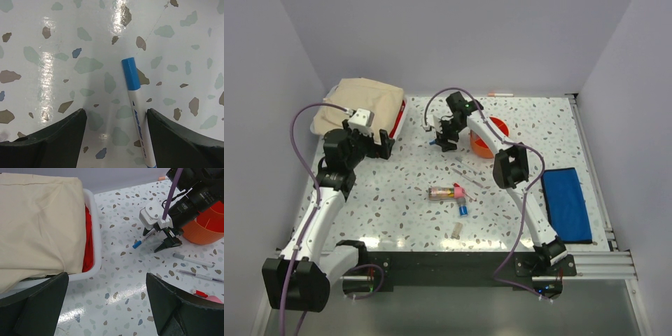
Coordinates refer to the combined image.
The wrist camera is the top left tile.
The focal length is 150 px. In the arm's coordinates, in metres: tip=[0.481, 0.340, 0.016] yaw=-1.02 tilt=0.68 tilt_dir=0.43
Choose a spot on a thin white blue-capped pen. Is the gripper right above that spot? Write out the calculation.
Thin white blue-capped pen: at (138, 114)
Going straight down, the gripper lands at: (114, 110)
Gap right in the picture ≈ 0.025 m
Gap up in the picture ≈ -0.006 m
Picture right, in the arm's axes = (cos(yaw), sin(yaw)) = (cos(-1.02), sin(-1.02)) = (0.523, -0.852)
Picture up, in the arm's axes = (-sin(yaw), cos(yaw)) = (0.852, 0.523)
Move = gap right × picture right + gap up × picture up = 0.025 × (0.523, -0.852) + (-0.006) × (0.852, 0.523) = (0.008, -0.024) m
Goal = tip + move = (0.481, 0.340) + (0.008, -0.024) = (0.489, 0.316) m
Distance to move = √(0.008² + (-0.024)²) = 0.025 m
Lined up (within 0.02 m)? 0.025 ≥ 0.02, so no
